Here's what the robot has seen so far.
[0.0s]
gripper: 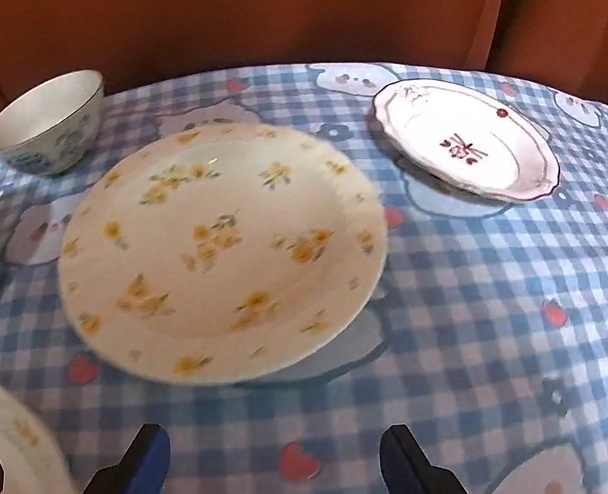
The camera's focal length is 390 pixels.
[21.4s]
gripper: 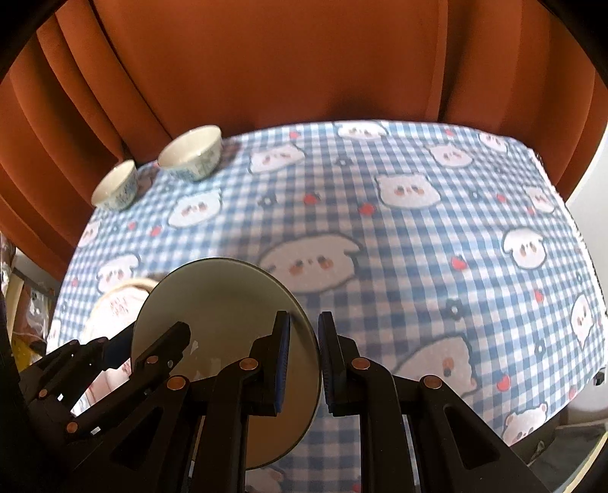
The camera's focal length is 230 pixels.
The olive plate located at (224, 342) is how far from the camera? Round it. 0.13 m.
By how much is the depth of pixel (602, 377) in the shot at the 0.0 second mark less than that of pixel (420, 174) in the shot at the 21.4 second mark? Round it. 0.12 m.
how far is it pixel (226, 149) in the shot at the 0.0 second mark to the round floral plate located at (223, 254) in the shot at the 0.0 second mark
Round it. 0.09 m.
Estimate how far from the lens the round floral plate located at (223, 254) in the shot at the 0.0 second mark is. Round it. 0.25 m.
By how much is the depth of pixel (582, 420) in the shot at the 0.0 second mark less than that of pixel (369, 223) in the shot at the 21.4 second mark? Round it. 0.10 m.
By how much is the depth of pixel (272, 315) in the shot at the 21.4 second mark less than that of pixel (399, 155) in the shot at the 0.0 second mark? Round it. 0.20 m.
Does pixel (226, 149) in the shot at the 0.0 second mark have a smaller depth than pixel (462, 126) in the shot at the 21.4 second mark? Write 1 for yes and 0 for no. 1
